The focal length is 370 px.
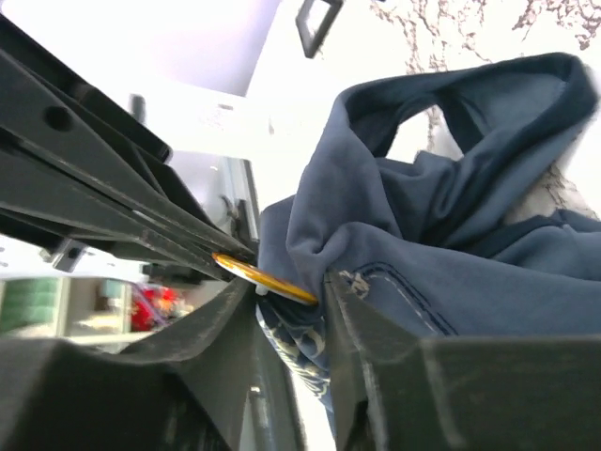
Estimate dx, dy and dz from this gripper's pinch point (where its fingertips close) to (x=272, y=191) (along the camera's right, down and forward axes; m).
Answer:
(-0.035, -0.069, 0.352)

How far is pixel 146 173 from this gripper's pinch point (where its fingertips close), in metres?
0.072

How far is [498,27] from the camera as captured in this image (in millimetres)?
210

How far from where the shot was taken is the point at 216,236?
13.6 centimetres

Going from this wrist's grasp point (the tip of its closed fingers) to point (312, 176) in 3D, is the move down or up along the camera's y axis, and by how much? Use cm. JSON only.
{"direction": "up", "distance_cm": 4.0}

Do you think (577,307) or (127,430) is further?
(577,307)

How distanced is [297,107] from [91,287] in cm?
221.0

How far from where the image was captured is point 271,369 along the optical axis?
18.58 inches

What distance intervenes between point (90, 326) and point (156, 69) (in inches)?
74.24

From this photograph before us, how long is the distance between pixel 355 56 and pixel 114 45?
406 mm

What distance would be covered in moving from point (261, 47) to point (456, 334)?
0.574m

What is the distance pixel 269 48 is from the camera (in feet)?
1.769

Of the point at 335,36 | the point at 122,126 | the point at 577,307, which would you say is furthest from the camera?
the point at 335,36

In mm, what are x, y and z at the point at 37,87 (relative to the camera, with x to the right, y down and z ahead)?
(-86, -45, 118)

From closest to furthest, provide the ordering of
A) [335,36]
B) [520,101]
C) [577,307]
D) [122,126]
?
[577,307]
[122,126]
[520,101]
[335,36]

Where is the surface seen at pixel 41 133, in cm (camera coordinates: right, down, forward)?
(-8.6, -3.1, 12.0)

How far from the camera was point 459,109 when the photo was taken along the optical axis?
207mm

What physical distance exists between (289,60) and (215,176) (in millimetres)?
364

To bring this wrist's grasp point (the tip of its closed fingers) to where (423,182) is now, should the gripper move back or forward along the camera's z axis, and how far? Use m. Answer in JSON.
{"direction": "forward", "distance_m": 0.031}

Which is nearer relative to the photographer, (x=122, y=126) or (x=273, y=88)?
(x=122, y=126)

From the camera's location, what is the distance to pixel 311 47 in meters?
0.401

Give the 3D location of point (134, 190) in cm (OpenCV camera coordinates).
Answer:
(-5.9, -1.3, 12.9)

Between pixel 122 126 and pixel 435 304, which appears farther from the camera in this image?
pixel 122 126

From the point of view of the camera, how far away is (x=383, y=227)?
0.165 metres

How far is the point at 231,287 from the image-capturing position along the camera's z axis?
11.8 cm

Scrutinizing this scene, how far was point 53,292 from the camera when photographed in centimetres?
199.8

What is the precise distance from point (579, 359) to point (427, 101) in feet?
0.624
